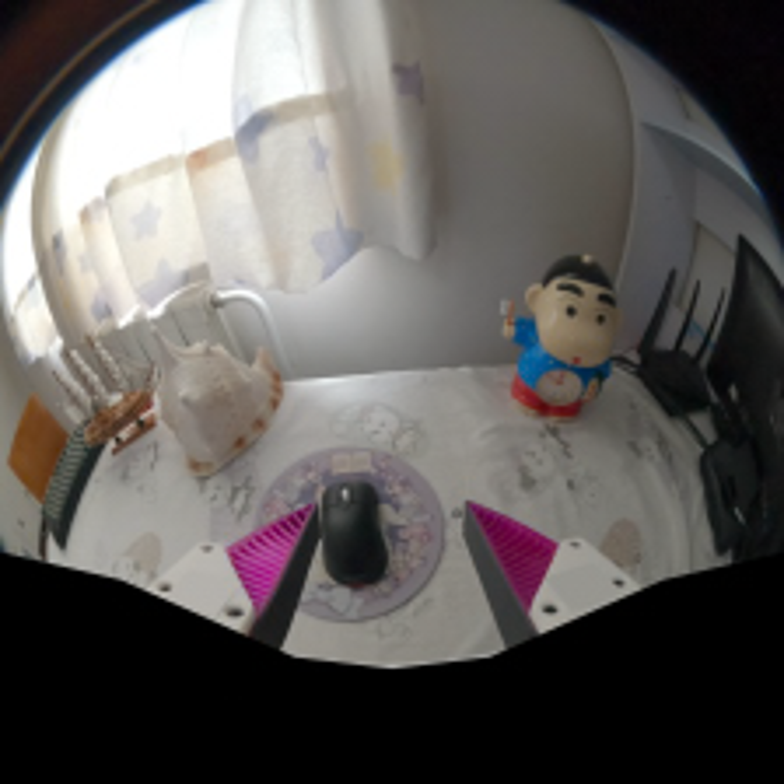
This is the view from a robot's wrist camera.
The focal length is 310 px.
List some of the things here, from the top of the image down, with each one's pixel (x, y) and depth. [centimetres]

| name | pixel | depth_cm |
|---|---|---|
| cartoon boy figurine | [568, 334] | 28.8 |
| large white seashell | [211, 400] | 33.4 |
| round purple mouse pad | [411, 512] | 33.1 |
| black computer mouse | [355, 551] | 26.8 |

